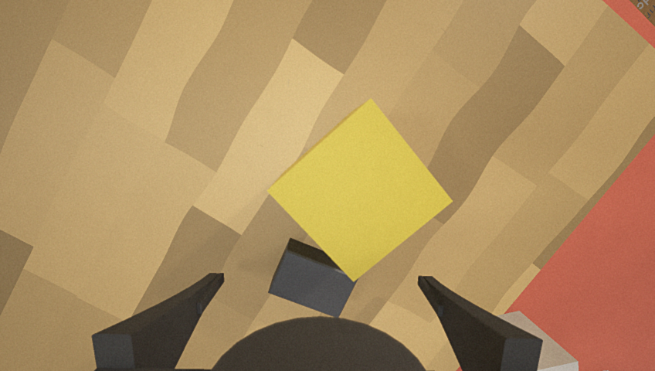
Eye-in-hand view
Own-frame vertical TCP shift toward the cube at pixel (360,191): up
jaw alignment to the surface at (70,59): 11.8 centimeters to the left, 10.8 centimeters up
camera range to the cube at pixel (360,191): 9.1 centimeters
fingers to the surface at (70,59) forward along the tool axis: 1.0 centimeters
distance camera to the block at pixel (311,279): 13.0 centimeters
